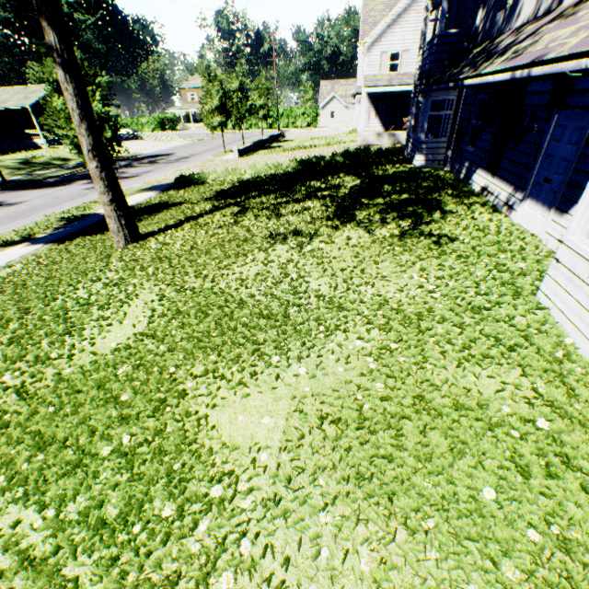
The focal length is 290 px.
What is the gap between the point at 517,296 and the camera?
4.30 meters

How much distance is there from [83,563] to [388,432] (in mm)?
2833

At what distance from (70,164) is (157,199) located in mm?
20918

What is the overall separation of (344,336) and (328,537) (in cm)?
241

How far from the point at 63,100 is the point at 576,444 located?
1994cm

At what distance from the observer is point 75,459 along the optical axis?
316 centimetres

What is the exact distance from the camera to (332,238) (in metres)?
7.34

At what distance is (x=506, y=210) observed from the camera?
24.3 feet

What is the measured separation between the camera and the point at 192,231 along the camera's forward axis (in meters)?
9.45

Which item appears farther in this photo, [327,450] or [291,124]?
[291,124]

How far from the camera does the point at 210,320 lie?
4.98m

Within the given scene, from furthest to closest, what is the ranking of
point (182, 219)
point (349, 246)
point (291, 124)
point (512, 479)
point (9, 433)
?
1. point (291, 124)
2. point (182, 219)
3. point (349, 246)
4. point (9, 433)
5. point (512, 479)

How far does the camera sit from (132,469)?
9.86 feet

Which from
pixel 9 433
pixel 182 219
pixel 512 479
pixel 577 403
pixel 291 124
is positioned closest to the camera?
pixel 512 479

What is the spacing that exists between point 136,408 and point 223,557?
6.61 feet

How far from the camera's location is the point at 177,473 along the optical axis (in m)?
2.88

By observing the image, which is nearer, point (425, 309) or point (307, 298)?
point (425, 309)

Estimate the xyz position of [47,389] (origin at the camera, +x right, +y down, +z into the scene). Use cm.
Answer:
(-349, 135, 416)

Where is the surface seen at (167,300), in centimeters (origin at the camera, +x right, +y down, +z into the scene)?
(-252, 12, 583)

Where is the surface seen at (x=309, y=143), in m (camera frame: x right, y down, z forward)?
(1.70, -16.96, 33.00)

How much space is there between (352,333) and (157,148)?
137 feet

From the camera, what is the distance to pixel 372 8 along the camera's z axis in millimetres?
26797

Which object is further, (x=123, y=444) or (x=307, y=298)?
(x=307, y=298)
